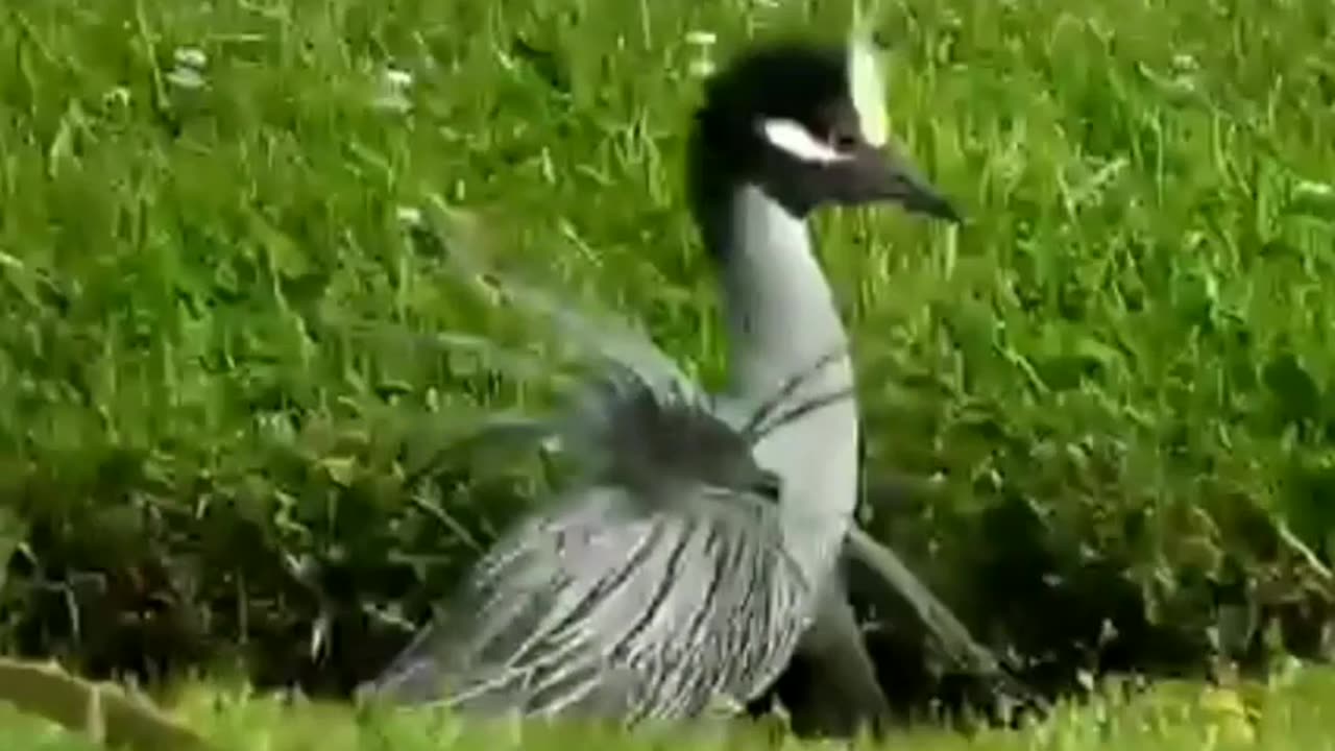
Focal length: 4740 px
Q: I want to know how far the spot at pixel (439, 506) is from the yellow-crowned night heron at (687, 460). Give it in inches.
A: Around 4.8 inches
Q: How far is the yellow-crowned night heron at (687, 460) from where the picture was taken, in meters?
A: Around 2.282 meters
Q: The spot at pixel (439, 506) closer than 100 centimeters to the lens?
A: No
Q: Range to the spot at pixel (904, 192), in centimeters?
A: Around 231.9 centimeters
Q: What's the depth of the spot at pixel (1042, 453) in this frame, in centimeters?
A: Around 231.4 centimeters
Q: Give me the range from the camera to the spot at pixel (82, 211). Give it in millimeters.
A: Around 2331 millimeters
